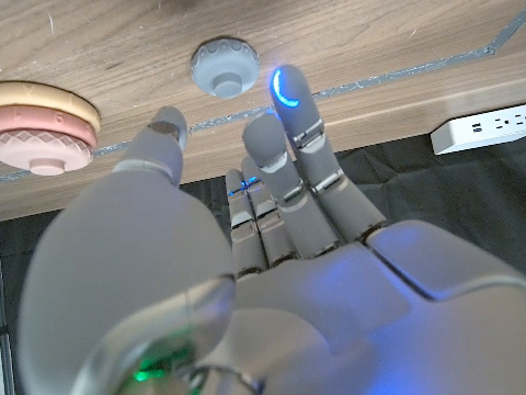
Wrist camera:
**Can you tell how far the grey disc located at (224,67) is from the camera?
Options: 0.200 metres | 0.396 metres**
0.200 metres

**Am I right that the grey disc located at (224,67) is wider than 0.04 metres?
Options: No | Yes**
Yes

